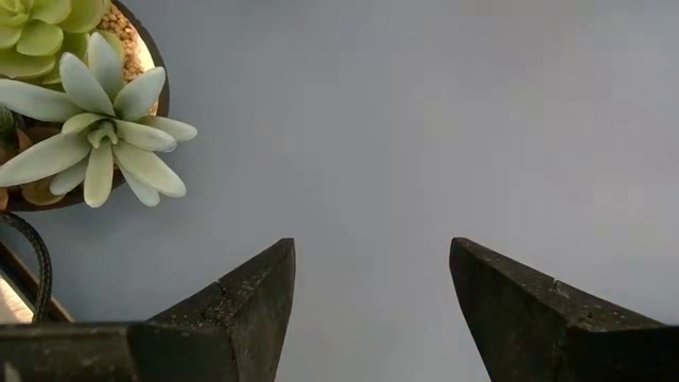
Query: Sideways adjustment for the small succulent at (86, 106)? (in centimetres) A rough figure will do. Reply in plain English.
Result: With respect to the gripper tips, the lateral displacement of the small succulent at (86, 106) is 10cm to the left.
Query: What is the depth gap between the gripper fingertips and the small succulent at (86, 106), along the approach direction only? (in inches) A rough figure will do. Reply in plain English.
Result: Looking down the gripper's axis, the fingertips are behind the small succulent at (86, 106) by 1in.
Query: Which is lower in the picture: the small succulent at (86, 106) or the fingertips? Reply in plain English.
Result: The fingertips are lower in the picture.
